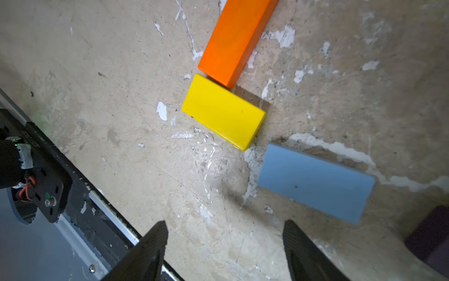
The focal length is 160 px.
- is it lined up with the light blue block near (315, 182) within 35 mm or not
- no
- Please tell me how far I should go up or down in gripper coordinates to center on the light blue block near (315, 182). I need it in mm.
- You'd move 22 mm up.
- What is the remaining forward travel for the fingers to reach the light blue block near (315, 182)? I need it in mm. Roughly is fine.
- 14 mm more.
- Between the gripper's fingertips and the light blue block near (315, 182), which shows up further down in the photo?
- The gripper's fingertips are further down in the photo.
